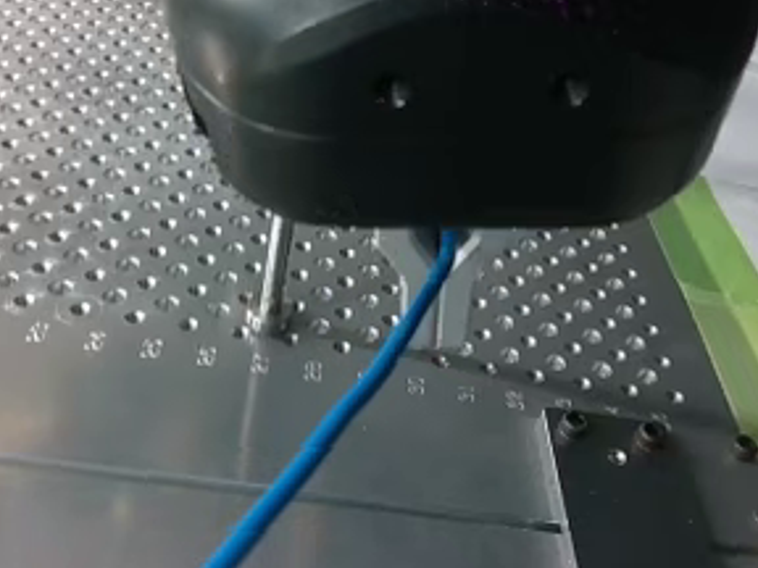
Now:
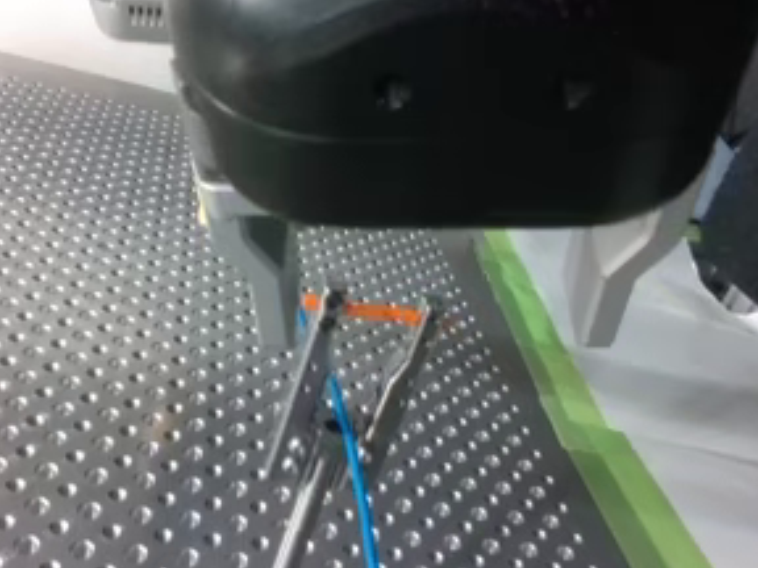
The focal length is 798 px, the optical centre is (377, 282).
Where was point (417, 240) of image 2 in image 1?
hidden
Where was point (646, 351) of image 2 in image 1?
[752, 116]
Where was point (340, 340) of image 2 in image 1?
hidden
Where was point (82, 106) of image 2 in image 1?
out of view
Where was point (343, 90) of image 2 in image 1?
on the gripper
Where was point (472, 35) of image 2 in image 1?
on the gripper
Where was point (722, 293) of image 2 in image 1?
out of view
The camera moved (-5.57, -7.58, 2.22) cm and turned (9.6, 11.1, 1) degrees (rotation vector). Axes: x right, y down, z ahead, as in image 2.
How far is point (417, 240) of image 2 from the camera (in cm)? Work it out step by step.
Match in image 1: hidden, so can't triangulate
Estimated depth ≈ 66.1 cm
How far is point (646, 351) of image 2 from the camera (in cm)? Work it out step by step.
Match in image 1: (752, 116)
Lens distortion: small
With the camera's turn undone = (752, 116) rotated by (-9.6, -11.1, -1) degrees = (570, 254)
Disparity in y = 254 - 351 = -97 px
Pixels from centre = 254 - 282 = -28 px
Depth = (focal length × move down - pixels from centre × move ahead) / disparity = (798 × (-7.58) - (-28) × 2.22) / (-97) = (-6048.84 - (-62.16)) / (-97) = -5986.68 / (-97) = 61.7 cm
